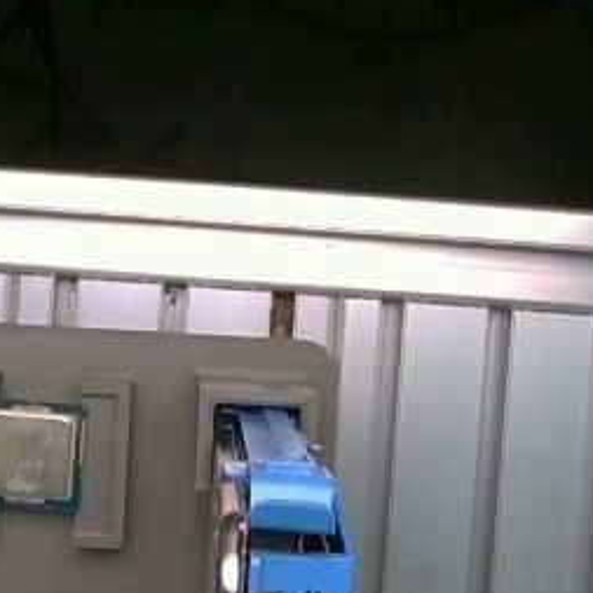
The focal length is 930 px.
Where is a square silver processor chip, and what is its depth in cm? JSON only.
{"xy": [29, 441], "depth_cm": 31.7}
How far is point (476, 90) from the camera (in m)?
1.171
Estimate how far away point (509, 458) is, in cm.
33.9
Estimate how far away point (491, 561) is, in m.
0.339
